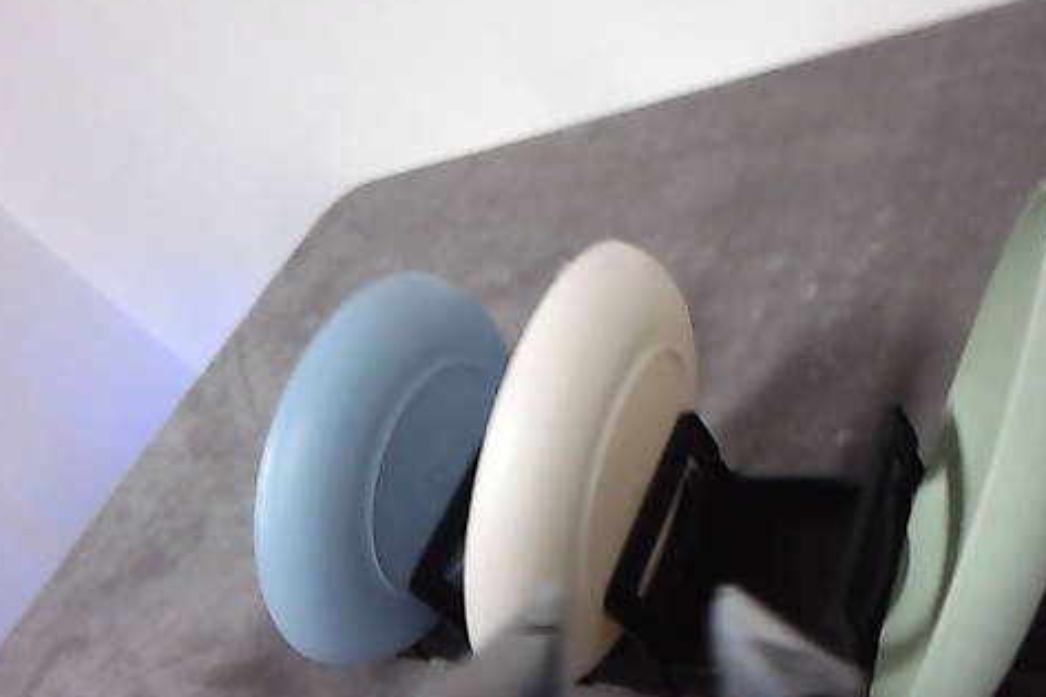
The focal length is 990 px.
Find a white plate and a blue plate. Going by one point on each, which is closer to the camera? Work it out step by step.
White plate: pixel (602, 372), depth ≈ 36.7 cm
Blue plate: pixel (385, 406), depth ≈ 47.6 cm
Depths: 36.7 < 47.6
Answer: white plate
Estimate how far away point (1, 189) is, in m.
1.332
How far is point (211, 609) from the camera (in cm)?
71.5
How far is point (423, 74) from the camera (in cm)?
93.1
